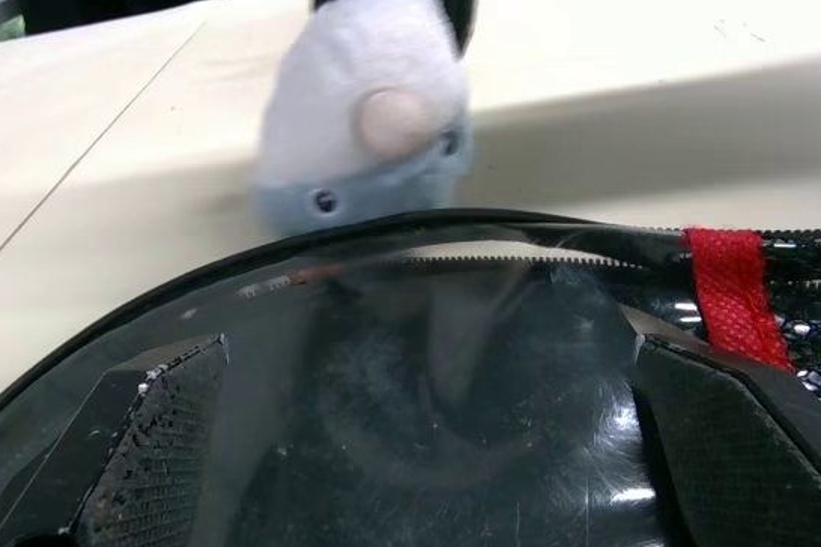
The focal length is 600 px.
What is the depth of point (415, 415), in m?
0.115
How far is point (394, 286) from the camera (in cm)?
14.5
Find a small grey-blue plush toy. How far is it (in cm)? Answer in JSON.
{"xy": [366, 135], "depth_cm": 13.7}
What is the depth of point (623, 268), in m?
0.125
